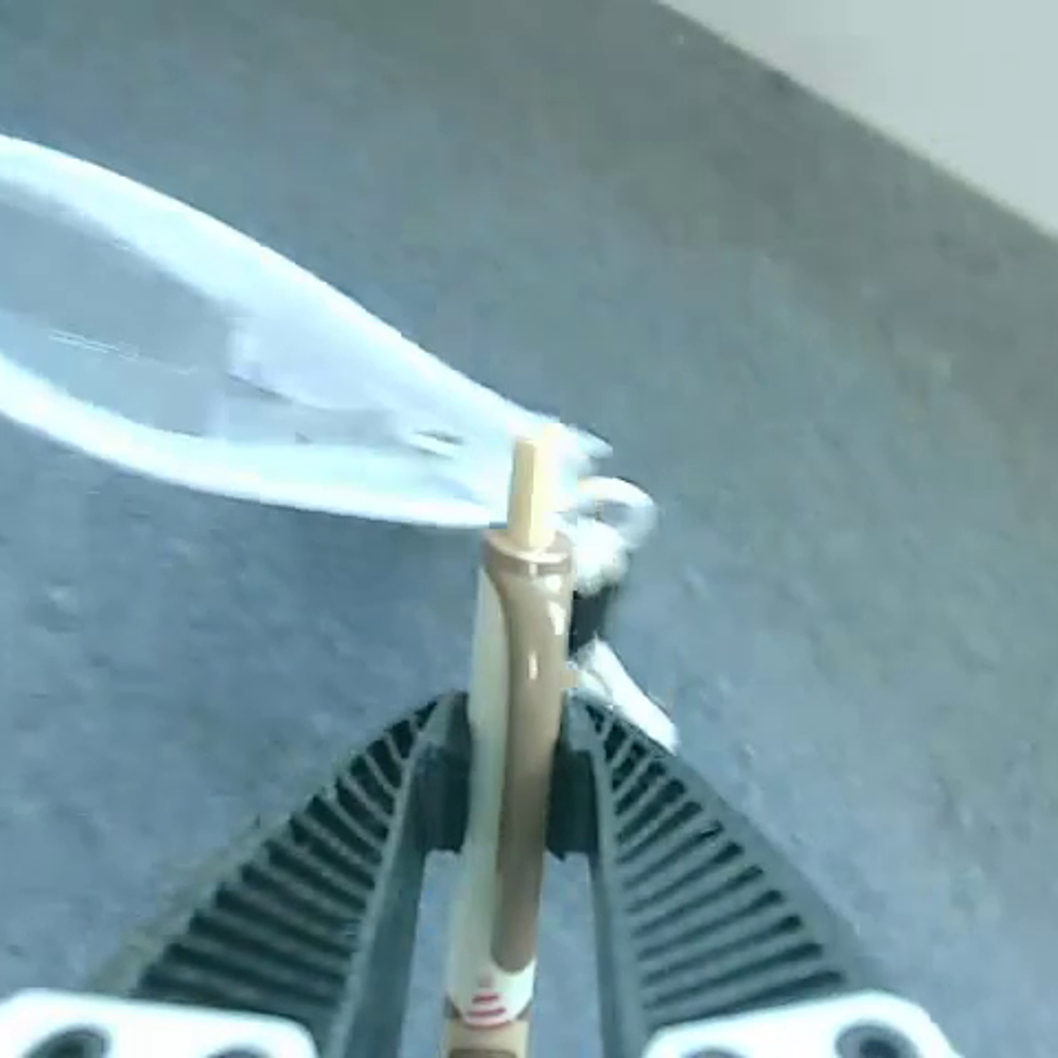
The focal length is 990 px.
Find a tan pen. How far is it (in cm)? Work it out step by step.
Position in the image: (523, 583)
Opposite edges: (473, 741), (554, 748)
Size in the image = √((554 − 473)² + (748 − 741)²) = 81 px
Actual size ≈ 1.0 cm
Distance = focal length × actual size / size in the image = 990 × 1.0 / 81 = 12.2 cm
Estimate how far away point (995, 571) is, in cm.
35.9
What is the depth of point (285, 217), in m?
0.41
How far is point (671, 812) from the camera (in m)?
0.10
